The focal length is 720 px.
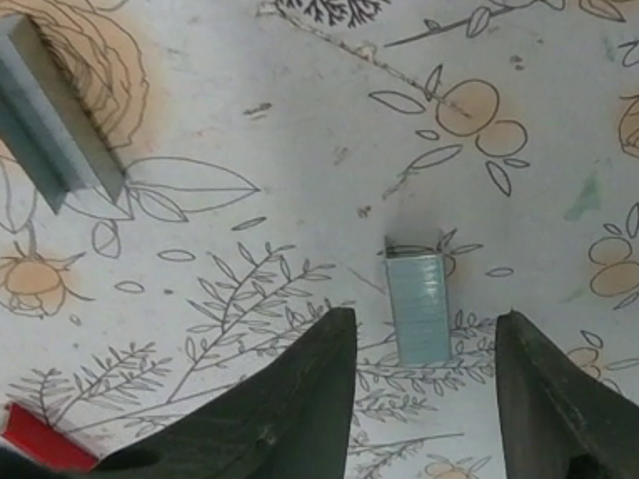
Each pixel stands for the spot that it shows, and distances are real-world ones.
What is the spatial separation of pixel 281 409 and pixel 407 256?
72 mm

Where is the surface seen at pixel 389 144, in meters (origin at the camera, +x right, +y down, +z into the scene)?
(0.014, -0.018, 0.140)

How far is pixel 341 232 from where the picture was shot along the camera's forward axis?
0.156m

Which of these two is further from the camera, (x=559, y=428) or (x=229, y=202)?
(x=229, y=202)

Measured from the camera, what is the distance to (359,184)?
0.146 metres

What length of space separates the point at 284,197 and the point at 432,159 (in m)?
0.031

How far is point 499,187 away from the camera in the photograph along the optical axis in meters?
0.145

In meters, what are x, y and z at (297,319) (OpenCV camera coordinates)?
(-0.005, 0.019, 0.175)

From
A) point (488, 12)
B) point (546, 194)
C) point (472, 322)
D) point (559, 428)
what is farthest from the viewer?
point (472, 322)

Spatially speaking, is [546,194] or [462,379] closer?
[546,194]

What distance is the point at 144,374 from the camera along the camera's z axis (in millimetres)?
191

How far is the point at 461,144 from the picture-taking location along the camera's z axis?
0.139m

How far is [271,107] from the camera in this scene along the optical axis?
0.445ft

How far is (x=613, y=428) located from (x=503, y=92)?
7.2cm

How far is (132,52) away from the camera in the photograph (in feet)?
0.426

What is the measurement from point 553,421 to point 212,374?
12.3 centimetres

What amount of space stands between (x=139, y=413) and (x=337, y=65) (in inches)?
4.67

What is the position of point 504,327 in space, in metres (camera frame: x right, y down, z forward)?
(0.032, 0.015, 0.121)

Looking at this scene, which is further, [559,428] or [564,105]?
[564,105]

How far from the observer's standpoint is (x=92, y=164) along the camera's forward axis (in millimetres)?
139

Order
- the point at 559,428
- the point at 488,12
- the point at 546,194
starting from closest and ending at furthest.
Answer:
the point at 559,428 → the point at 488,12 → the point at 546,194

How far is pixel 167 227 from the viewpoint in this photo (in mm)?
157

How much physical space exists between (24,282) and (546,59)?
0.122 meters
